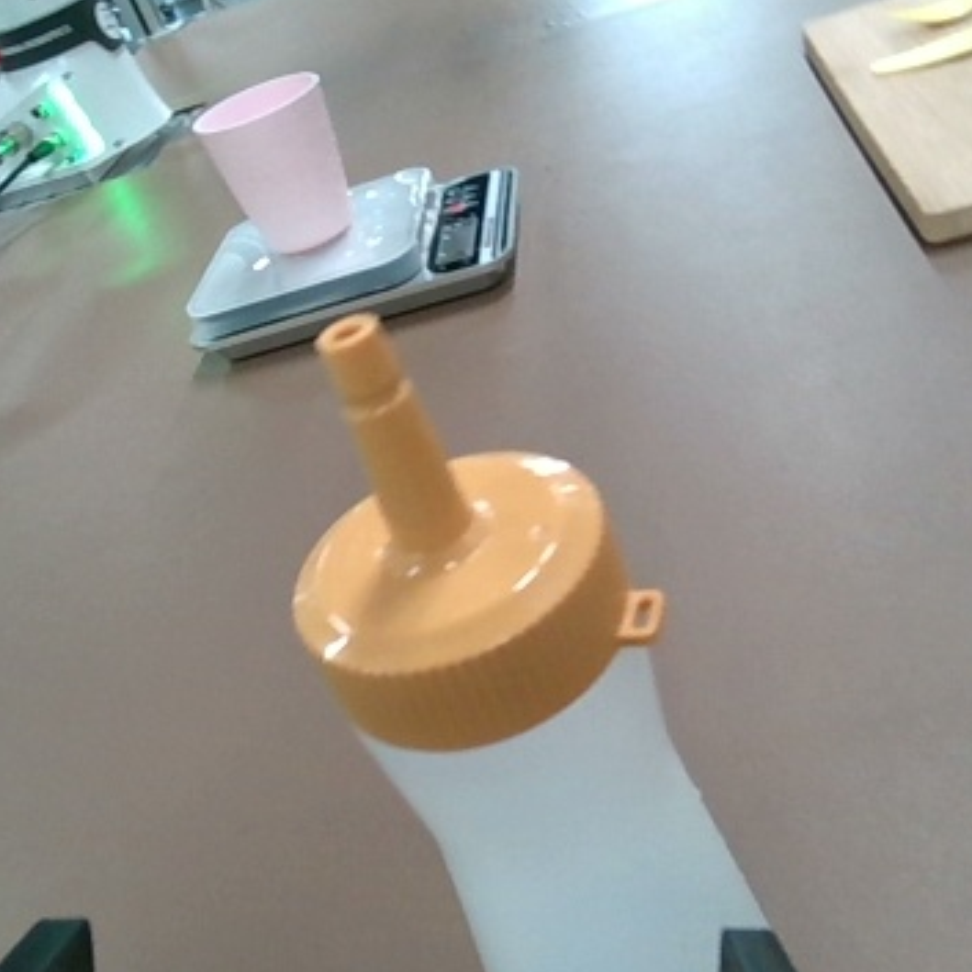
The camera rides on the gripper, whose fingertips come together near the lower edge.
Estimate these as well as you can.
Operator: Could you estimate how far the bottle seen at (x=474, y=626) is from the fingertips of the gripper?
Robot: 5.2 centimeters
